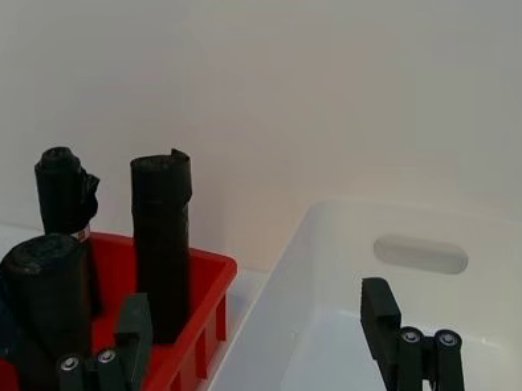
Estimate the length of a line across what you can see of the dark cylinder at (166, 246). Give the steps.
Actual size ≈ 4.3 cm
Opposite edges: (134, 246), (187, 246)
Apparent size = 187 - 134 = 53 px
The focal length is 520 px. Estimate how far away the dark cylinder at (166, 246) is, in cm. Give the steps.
Distance = focal length × actual size / apparent size = 520 × 4.3 / 53 = 42.2 cm
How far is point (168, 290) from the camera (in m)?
0.43
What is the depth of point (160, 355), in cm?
43.8
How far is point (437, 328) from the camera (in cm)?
46.4
